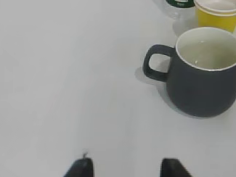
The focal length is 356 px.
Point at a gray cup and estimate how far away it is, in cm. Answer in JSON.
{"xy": [204, 72], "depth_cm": 38.2}
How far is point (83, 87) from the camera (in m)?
0.482
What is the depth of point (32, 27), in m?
0.579
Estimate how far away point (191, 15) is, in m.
0.580
